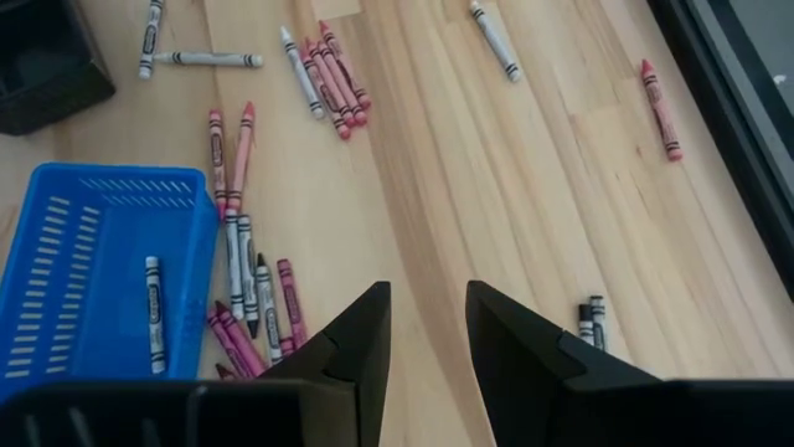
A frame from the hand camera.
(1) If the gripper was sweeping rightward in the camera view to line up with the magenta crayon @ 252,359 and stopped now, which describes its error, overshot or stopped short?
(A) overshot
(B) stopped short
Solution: (A) overshot
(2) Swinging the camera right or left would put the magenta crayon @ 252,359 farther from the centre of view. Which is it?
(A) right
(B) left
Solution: (A) right
